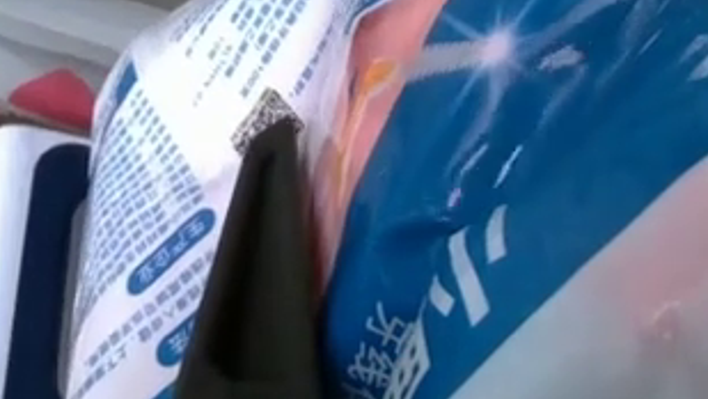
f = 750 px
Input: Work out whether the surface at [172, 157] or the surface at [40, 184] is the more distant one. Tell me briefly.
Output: It's the surface at [40, 184].
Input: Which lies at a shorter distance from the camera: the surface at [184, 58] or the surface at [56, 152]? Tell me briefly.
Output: Looks like the surface at [184, 58].
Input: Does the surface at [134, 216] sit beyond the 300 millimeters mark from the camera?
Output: No
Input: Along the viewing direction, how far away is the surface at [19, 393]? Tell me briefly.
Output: About 160 millimeters from the camera.
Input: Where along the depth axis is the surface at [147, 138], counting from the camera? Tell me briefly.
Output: It's about 151 millimeters away.
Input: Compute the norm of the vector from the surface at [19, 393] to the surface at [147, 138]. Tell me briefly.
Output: Approximately 66 millimeters.
